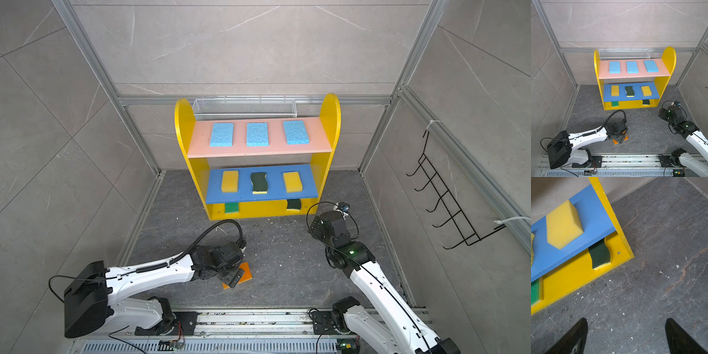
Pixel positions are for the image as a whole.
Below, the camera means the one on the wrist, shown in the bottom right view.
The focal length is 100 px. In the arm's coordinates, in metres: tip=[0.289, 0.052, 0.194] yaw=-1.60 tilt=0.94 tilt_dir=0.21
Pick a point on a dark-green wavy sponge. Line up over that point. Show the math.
Dark-green wavy sponge: pixel (600, 253)
Going straight down, the gripper lands at: (647, 317)
Offset right in the picture ~ -0.136 m
Offset up in the picture ~ 0.181 m
Picture right, in the arm's axes = (cos(yaw), sin(yaw)) = (cos(-1.60), sin(-1.60)) = (-0.029, -1.000)
Picture up, in the arm's axes = (-sin(yaw), cos(yaw)) = (1.000, -0.029)
Move = offset right * picture right + offset up * picture up = -0.136 * (-0.029, -1.000) + 0.181 * (1.000, -0.029) = (0.185, 0.131) m
New position = tip + move = (0.289, 0.052) + (0.185, 0.131) = (0.474, 0.183) m
Length of the move = sqrt(0.185**2 + 0.131**2) = 0.227 m
Lined up to begin with (within 0.02 m)? 0.227 >= 0.02, so no
